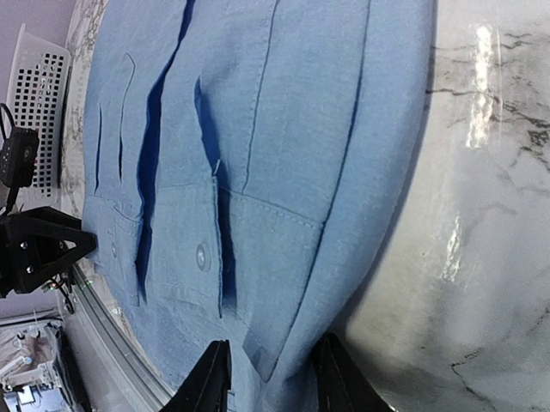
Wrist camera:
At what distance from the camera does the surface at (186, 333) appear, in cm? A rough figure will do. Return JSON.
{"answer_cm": 14}
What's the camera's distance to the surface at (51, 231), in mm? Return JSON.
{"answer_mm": 198}
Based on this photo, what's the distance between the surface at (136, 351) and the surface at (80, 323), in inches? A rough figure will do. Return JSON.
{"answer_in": 11}
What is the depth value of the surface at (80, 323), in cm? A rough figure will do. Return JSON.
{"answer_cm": 41}
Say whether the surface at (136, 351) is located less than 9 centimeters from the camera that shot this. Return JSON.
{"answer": false}
